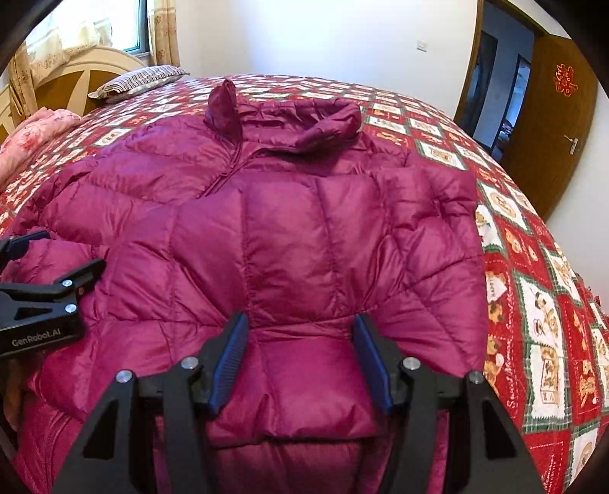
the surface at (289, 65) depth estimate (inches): 62.6
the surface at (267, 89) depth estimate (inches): 23.3
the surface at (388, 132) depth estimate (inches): 14.3
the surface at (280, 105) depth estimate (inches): 11.2
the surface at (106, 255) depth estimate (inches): 5.0
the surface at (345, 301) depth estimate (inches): 4.5
